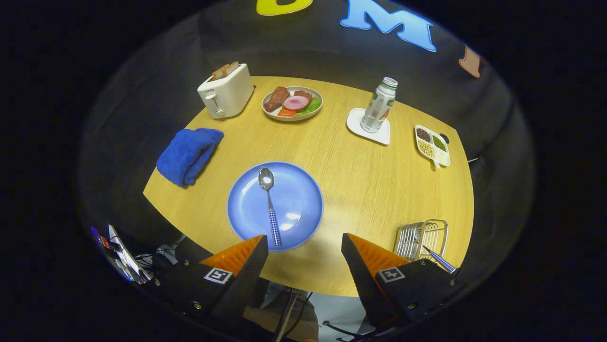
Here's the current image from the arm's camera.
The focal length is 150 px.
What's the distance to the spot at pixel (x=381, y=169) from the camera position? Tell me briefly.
Looks like 14.2 inches.
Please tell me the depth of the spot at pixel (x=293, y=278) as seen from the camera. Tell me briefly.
Close to 9.3 inches.
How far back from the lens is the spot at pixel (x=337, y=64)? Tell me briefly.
Close to 17.8 inches.
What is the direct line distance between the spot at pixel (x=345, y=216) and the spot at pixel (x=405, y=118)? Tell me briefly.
Around 19.4 inches, point to point.
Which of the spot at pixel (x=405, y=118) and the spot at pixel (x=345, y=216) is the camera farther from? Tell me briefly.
It's the spot at pixel (x=405, y=118).
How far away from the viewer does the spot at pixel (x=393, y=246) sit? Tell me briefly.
10.4 inches, roughly.
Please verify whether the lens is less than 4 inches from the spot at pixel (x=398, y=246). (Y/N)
N
